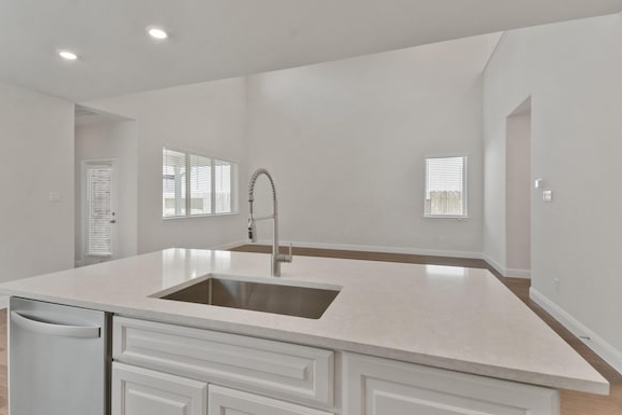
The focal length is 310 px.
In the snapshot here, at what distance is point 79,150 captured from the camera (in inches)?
210

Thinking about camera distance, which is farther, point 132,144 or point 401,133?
point 401,133

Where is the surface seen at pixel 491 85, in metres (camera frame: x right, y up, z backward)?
(3.19, 2.16, -5.61)

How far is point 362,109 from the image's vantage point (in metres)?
7.18

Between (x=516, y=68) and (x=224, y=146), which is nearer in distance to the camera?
(x=516, y=68)

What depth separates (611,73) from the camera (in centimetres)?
233

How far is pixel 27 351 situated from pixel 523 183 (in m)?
5.53

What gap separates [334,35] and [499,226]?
14.0ft

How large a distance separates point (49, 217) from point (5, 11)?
267cm

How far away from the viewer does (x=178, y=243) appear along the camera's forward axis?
19.1 feet

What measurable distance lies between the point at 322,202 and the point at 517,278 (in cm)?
411

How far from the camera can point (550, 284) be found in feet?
11.0

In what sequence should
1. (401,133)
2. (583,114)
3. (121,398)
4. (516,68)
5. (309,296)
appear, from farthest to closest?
(401,133), (516,68), (583,114), (309,296), (121,398)

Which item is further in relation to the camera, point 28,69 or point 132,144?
point 132,144

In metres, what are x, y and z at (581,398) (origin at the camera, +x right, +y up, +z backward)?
(1.67, -1.18, -2.00)

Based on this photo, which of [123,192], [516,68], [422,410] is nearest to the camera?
[422,410]

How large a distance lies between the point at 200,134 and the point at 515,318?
6.41 metres

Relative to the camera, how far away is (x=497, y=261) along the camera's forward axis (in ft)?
17.5

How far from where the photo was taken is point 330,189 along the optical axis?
24.4 ft

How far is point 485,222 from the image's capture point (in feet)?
20.3

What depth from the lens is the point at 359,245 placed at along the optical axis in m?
7.23

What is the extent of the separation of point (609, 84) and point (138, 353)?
3.37m

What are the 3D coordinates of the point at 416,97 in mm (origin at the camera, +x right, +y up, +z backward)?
(2259, 2380, -6785)
